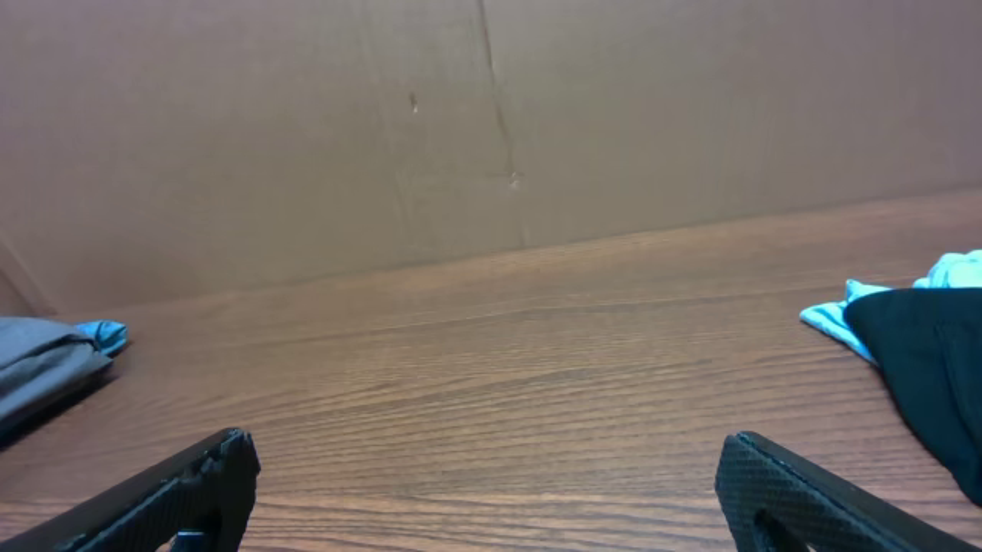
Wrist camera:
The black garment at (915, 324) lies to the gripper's right.
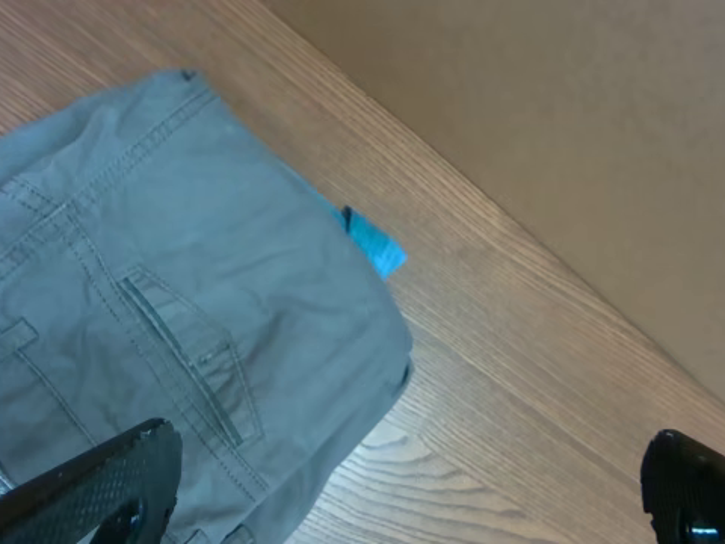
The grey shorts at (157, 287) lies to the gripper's left.
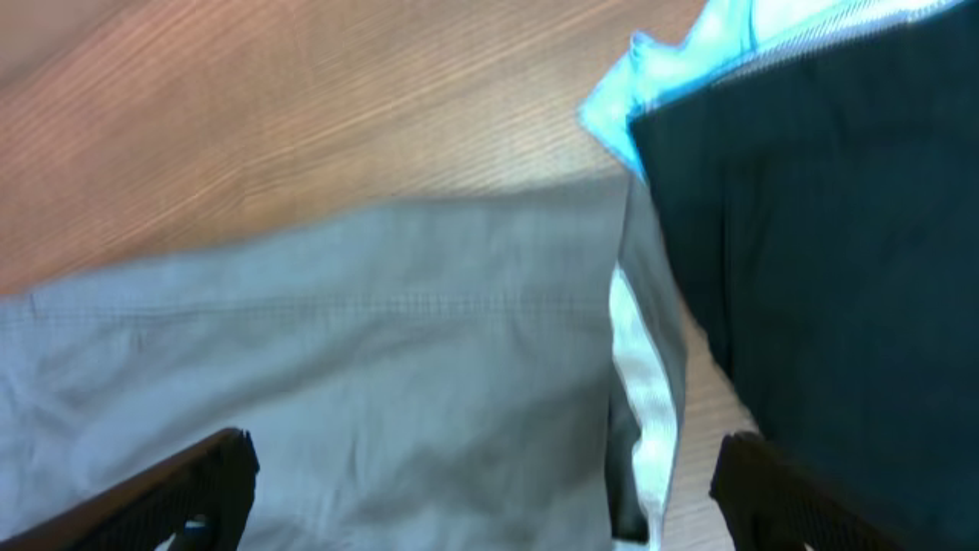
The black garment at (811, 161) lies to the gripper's right.
